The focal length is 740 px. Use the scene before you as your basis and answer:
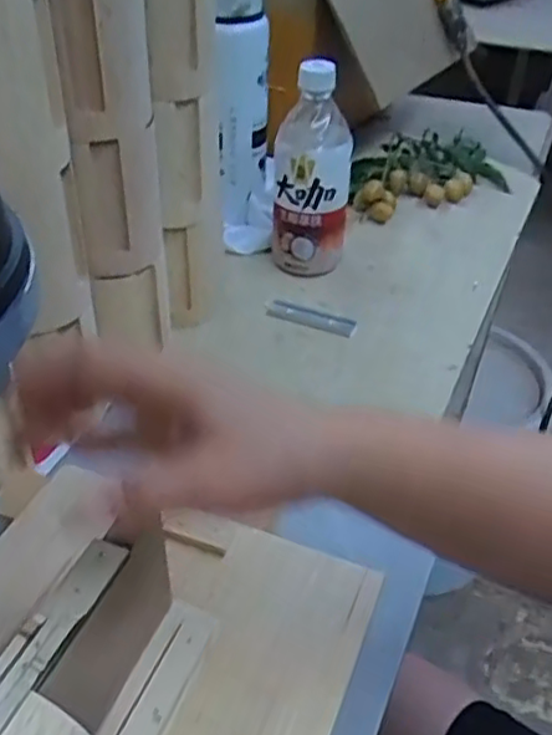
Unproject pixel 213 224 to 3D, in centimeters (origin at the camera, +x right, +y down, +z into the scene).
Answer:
(-5.2, -11.9, 61.6)

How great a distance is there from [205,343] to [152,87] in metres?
0.208

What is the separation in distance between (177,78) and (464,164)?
1.501 ft

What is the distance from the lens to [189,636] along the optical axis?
0.363 metres

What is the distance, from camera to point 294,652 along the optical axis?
377mm

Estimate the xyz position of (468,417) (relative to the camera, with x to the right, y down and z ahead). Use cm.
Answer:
(25.6, 6.6, 99.8)

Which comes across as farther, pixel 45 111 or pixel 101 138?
pixel 101 138

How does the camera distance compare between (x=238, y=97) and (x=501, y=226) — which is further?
(x=501, y=226)

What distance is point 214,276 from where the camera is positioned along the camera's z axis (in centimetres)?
63.7

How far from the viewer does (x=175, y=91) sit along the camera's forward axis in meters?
0.516

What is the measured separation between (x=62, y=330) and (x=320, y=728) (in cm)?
27.9

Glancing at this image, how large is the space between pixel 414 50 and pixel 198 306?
19.60 inches

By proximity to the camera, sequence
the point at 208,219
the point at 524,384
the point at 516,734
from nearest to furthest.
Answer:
the point at 516,734
the point at 208,219
the point at 524,384

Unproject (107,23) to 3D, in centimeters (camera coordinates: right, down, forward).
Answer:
(-9.6, -19.7, 42.1)

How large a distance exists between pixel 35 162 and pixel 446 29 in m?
0.608

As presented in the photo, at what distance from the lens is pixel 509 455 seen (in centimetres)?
29.5

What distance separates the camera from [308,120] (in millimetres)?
634

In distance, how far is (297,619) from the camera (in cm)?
38.8

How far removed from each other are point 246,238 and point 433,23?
0.355 meters

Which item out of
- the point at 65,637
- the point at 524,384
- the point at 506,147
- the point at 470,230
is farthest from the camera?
the point at 524,384

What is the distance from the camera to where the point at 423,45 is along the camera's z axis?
0.891m

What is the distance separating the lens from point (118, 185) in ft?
1.595

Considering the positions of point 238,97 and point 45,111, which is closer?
point 45,111
